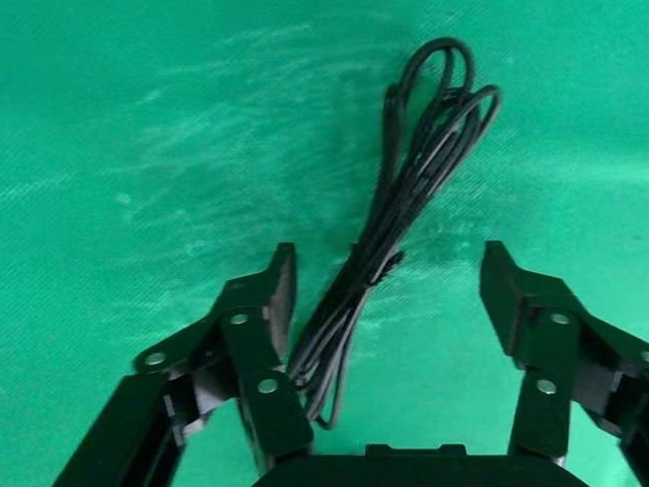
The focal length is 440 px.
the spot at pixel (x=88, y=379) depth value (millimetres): 170
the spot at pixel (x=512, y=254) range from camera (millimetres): 171
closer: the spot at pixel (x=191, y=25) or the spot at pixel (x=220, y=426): spot at pixel (x=191, y=25)
